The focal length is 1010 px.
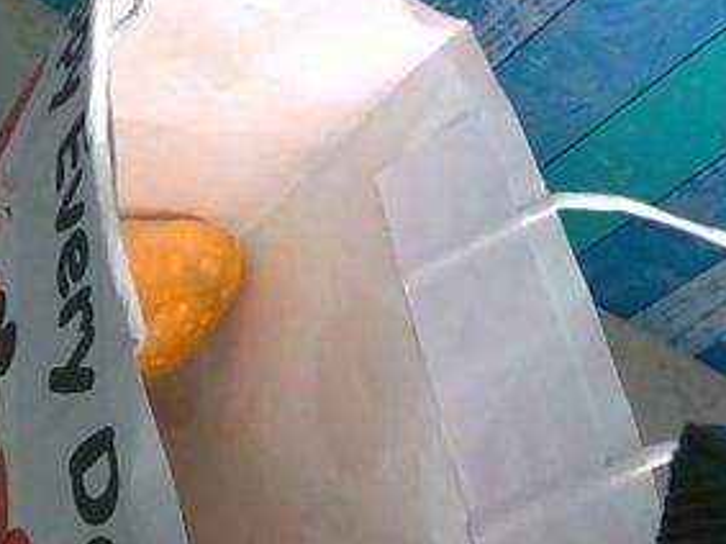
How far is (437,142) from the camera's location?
1.031 feet

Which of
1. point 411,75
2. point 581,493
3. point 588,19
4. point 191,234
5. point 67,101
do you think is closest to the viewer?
point 67,101

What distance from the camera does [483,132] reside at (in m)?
0.305

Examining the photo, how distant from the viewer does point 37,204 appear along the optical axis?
211 mm

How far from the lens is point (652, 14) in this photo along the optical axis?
652mm

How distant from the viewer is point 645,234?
2.675 ft

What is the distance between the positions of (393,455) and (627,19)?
0.442 m

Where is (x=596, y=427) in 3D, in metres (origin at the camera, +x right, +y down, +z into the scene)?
(0.056, 0.037, 0.262)

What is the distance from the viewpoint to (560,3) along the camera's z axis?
2.104 ft

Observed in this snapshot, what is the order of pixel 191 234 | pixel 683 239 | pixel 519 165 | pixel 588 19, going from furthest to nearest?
pixel 683 239 > pixel 588 19 > pixel 191 234 > pixel 519 165

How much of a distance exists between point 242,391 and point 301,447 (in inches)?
1.64

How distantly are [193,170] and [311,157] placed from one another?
4.2 cm

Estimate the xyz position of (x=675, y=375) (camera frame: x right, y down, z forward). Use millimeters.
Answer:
(256, 83, 882)

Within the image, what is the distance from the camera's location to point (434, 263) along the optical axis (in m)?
0.306

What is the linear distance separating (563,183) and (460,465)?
512 mm

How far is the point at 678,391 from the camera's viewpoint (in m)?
0.872

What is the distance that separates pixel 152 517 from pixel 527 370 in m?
0.142

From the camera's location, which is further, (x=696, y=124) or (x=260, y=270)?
(x=696, y=124)

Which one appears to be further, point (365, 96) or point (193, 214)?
point (193, 214)

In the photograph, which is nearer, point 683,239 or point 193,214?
point 193,214

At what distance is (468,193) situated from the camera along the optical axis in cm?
30.4

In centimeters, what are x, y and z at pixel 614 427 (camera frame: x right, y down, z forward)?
(6.0, 3.7, 25.9)

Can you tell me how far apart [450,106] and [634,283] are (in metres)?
0.586
